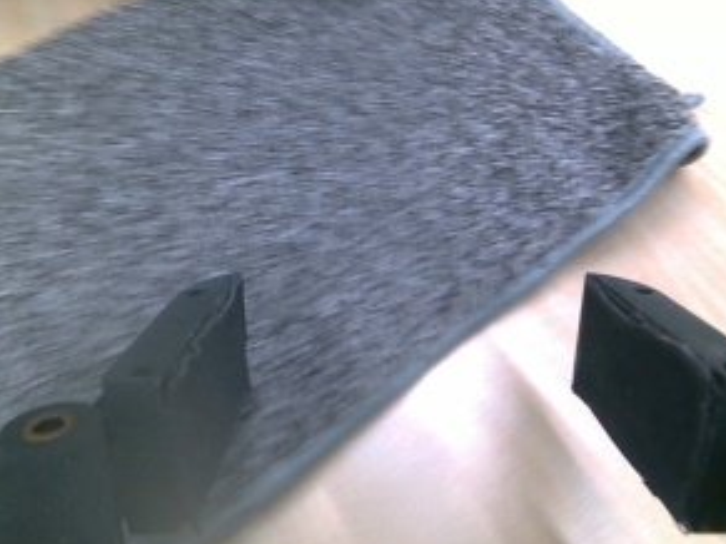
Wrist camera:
Less than 20 cm between the lens and the towel at [213, 165]?
A: No B: Yes
Answer:
B
Please report the distance between the lens and the surface at [447, 218].
A: 3.6 cm B: 7.2 cm C: 1.8 cm D: 14.2 cm
Answer:
D
How far is the surface at [465, 328] from where the picture was taken?
A: 52.2 cm B: 13.1 cm C: 26.1 cm D: 6.5 cm
Answer:
B
From where the camera is, is the surface at [96, 370] the more distant one compared to the surface at [238, 131]?
A: Yes B: No
Answer:
B
which is deeper the surface at [360, 223] or the surface at [475, 13]
A: the surface at [475, 13] B: the surface at [360, 223]
Answer:
A
